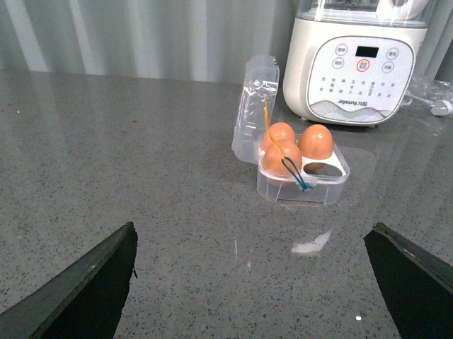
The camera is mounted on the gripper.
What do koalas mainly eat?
Eucalyptus leaves
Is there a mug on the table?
No, there is no mug in view.
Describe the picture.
A clear plastic container of round orange items sits on a speckled dark grey surface in front of a white Joyoung appliance, with dark gripper fingers at the lower edges.
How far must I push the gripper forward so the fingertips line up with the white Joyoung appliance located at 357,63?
37 cm
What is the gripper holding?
The gripper isn't holding or touching anything.
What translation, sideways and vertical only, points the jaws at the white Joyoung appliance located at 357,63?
19 cm to the right, then 0 cm up
